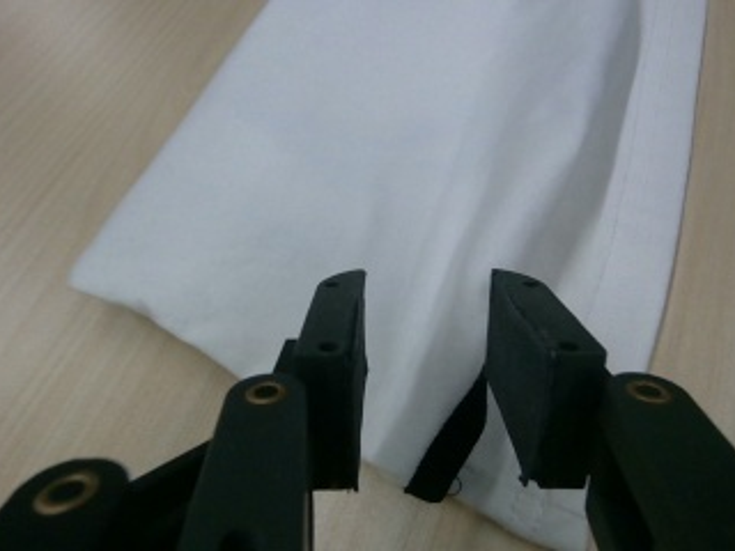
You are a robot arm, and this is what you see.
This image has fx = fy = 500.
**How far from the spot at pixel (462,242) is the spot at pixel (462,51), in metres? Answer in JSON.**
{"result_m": 0.103}

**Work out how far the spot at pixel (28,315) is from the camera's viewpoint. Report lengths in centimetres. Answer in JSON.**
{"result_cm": 21.4}

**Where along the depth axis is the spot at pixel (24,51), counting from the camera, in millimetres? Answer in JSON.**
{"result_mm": 347}

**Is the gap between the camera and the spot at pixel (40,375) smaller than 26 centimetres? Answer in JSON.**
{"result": true}

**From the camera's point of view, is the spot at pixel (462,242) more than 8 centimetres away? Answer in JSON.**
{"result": true}

